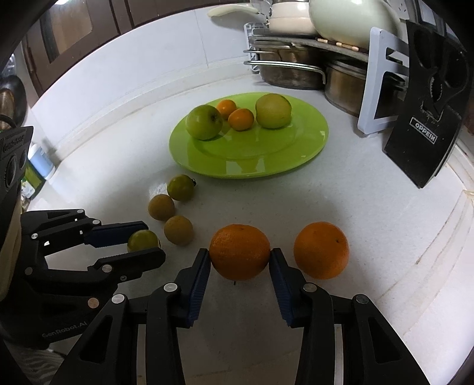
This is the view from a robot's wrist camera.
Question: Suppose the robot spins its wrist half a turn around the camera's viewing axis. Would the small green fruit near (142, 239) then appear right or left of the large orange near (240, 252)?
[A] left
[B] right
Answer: B

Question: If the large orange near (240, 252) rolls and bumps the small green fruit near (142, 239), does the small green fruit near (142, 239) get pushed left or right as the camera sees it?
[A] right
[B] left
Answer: B

